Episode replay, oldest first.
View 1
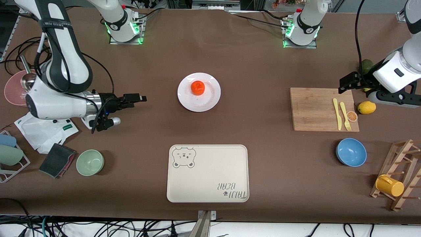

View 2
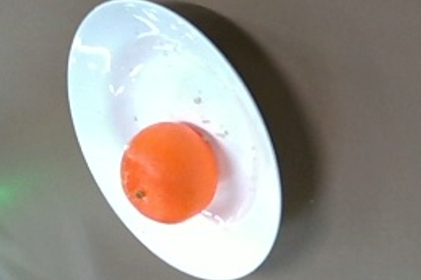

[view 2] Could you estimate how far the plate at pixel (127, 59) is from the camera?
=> 48.5 cm
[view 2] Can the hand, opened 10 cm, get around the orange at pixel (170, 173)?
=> yes
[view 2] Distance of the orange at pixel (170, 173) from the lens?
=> 43.4 cm
